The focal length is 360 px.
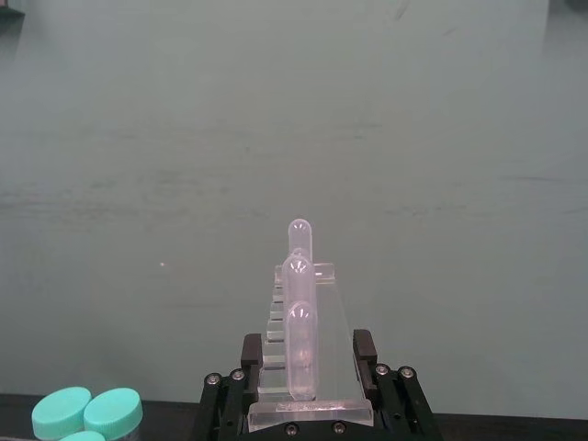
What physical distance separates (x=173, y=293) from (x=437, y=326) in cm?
49.1

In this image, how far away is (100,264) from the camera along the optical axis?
0.677 metres

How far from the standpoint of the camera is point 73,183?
63.8cm

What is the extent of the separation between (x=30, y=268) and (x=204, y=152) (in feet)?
1.385

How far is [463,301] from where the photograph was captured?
0.629 m

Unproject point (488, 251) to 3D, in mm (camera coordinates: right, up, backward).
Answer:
(326, -50, -599)

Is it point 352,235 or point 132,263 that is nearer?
point 352,235

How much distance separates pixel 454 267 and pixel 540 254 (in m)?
0.139

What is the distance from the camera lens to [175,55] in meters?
0.563

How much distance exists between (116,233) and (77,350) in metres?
0.281

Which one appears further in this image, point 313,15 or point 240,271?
point 240,271

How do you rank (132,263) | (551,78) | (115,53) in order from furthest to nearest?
(132,263) → (115,53) → (551,78)

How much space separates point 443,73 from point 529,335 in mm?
478

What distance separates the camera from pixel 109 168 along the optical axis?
0.625 metres

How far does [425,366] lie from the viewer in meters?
0.677

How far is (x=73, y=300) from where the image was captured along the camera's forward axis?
703mm

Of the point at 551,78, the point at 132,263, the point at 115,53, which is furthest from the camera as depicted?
the point at 132,263

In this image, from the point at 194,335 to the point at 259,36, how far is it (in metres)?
0.547

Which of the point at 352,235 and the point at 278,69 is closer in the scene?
the point at 278,69

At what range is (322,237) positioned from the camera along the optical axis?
62.3 cm

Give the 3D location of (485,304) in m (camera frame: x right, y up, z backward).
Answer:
(0.336, -0.145, -0.627)

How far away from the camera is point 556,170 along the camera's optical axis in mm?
557

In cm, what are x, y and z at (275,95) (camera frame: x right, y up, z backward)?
(-2.7, 19.8, -56.5)
